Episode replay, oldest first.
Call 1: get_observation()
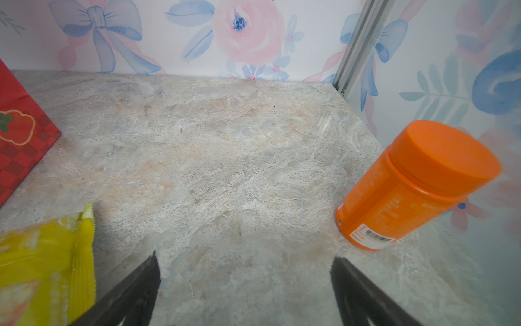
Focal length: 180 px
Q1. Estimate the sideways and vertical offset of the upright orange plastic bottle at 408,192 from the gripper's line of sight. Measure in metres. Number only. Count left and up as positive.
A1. -0.110, 0.017

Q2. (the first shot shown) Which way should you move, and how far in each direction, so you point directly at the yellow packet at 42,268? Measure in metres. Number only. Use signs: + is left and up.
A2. 0.120, -0.014

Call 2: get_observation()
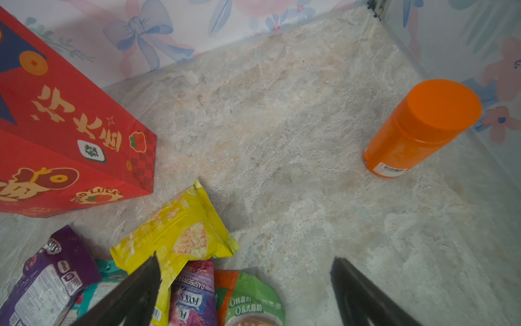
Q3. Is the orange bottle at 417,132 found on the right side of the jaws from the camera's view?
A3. Yep

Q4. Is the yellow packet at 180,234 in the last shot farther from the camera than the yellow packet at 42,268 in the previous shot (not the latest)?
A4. Yep

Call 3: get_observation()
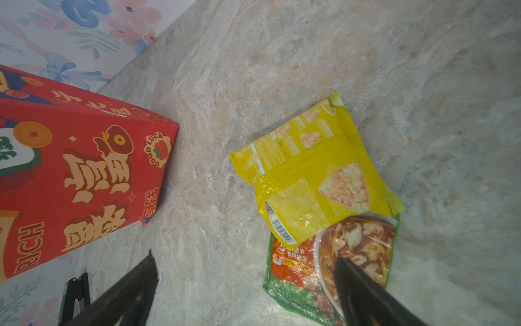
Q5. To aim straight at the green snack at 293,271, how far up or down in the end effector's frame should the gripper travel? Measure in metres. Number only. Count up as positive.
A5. -0.103

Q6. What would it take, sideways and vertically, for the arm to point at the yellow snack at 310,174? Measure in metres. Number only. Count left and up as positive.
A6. -0.059, 0.005

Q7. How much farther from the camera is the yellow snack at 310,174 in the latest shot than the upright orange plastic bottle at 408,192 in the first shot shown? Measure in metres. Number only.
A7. 0.043

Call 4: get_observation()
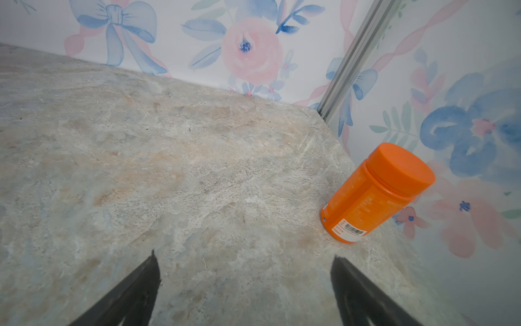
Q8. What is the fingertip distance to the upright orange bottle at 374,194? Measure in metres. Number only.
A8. 0.147

